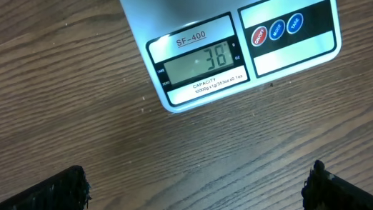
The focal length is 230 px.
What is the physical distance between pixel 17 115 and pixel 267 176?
234 millimetres

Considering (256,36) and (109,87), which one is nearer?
(256,36)

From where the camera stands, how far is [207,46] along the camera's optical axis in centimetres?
17.6

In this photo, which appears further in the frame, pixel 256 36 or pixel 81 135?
pixel 81 135

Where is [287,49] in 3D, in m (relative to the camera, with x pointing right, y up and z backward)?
(0.079, 0.044, -0.176)

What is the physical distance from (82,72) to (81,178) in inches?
5.12

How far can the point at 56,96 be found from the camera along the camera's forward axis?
209 mm

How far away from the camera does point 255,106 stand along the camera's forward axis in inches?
8.03

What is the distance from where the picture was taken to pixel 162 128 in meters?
0.212

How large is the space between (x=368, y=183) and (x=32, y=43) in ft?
1.090

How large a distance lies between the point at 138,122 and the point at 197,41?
0.089m

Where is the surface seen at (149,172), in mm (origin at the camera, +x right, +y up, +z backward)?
(-34, -63, -222)

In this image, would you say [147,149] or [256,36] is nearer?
[256,36]

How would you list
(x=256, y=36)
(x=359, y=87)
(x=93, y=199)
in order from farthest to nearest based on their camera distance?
(x=93, y=199) > (x=359, y=87) > (x=256, y=36)

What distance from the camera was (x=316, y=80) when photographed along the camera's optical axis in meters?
0.197

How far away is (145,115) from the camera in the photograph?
0.210m

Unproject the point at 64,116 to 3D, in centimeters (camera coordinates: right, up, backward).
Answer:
(-10.8, -1.0, -21.3)

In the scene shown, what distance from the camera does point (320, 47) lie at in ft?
0.575

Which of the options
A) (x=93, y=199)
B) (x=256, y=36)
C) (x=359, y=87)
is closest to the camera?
(x=256, y=36)

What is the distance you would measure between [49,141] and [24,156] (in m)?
0.030

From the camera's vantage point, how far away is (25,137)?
21.9cm

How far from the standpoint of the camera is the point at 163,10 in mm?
168

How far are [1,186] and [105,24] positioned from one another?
0.183 metres
